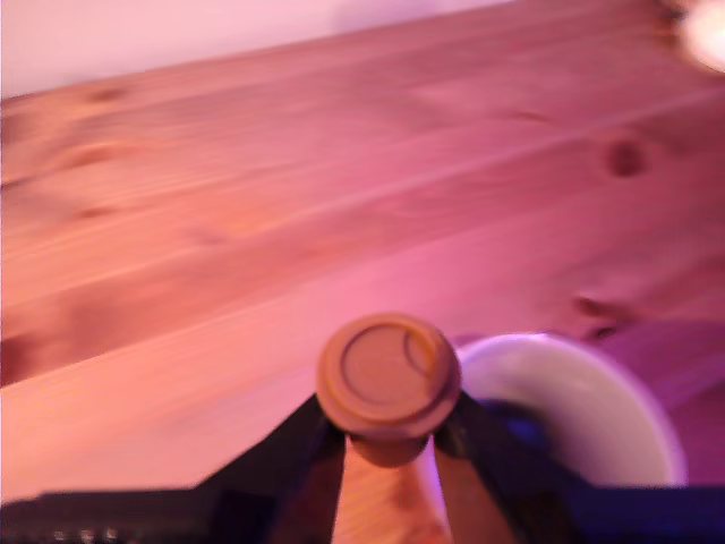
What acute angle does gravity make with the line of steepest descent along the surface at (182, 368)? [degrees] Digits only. 90
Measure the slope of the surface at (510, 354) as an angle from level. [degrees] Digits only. 83
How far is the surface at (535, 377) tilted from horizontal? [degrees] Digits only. 84
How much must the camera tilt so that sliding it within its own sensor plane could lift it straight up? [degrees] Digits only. 54
